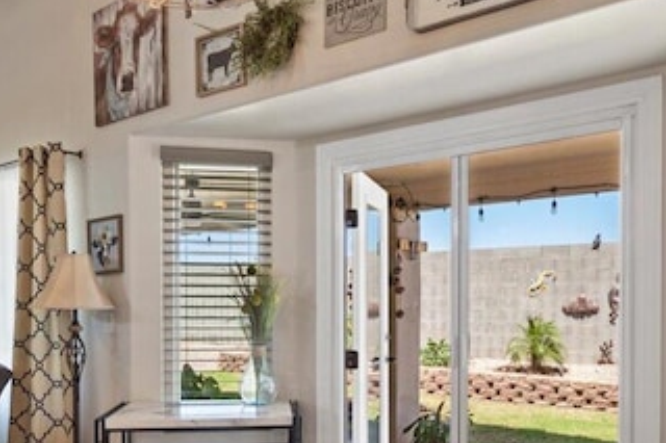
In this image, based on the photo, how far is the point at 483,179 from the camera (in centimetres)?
285

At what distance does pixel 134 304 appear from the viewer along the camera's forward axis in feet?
10.5

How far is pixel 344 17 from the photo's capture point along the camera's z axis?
2483 millimetres

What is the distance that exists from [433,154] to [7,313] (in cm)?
292

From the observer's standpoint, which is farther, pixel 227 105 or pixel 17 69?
pixel 17 69

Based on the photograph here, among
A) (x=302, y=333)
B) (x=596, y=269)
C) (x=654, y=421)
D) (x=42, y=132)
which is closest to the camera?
(x=654, y=421)

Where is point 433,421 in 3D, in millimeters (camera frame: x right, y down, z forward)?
(542, 1082, 3170)

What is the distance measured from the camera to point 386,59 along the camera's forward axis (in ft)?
7.67

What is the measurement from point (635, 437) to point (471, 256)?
101 cm

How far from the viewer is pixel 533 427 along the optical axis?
290 cm

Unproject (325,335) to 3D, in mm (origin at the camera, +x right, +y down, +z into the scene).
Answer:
(-39, 599, 3086)

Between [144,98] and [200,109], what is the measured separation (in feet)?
1.49

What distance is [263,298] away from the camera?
3048mm

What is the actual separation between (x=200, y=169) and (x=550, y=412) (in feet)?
7.13

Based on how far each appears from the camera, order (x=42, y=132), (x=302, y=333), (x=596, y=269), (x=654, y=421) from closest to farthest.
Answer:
(x=654, y=421) → (x=596, y=269) → (x=302, y=333) → (x=42, y=132)

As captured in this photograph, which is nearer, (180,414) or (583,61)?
(583,61)

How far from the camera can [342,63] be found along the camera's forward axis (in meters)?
2.46

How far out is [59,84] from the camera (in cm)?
377

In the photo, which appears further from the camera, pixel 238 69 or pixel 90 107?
pixel 90 107

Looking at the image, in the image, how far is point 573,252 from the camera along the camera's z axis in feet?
8.91

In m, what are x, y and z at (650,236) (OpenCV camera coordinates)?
(1.18, 0.06, 2.28)

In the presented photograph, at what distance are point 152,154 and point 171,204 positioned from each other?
0.28 metres

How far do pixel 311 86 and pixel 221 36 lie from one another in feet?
2.07
